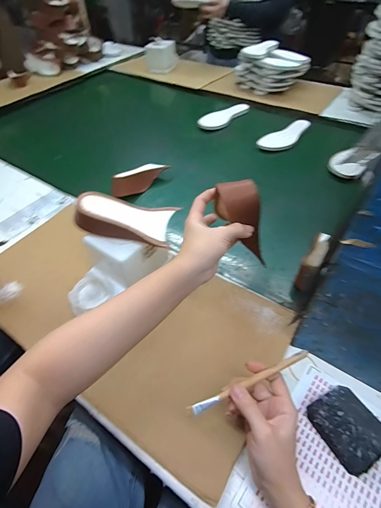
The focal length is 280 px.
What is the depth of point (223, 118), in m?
1.002
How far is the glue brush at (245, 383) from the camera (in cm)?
34.0
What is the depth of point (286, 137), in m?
0.896
